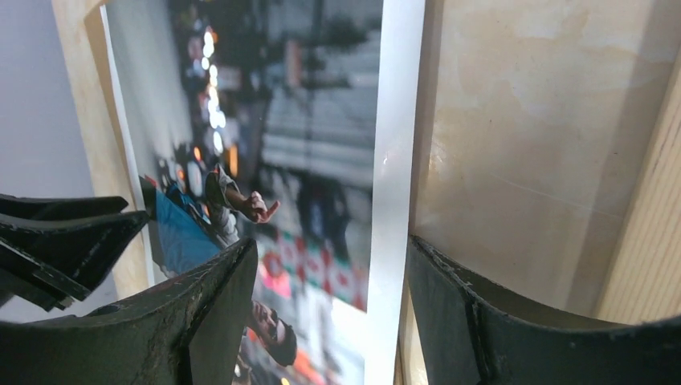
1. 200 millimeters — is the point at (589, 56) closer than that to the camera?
yes
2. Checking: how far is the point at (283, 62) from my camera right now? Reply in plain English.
I'd estimate 175 millimeters.
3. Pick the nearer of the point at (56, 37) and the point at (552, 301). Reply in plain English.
That would be the point at (552, 301).
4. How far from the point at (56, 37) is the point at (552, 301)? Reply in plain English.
It comes to 574 millimeters.
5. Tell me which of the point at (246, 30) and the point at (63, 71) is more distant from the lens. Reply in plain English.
The point at (63, 71) lies farther out.
